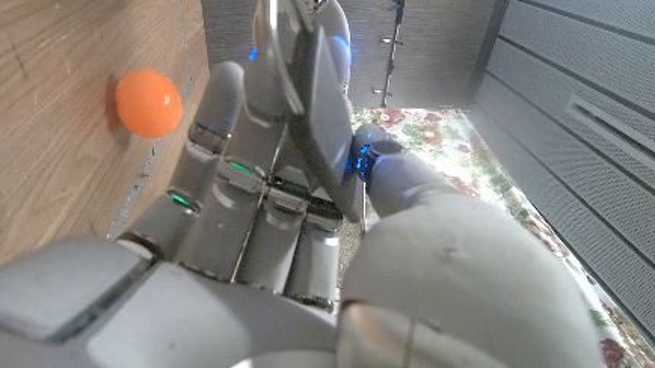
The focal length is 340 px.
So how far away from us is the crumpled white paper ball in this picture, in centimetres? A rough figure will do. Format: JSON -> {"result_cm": null}
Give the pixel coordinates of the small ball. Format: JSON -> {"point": [147, 100]}
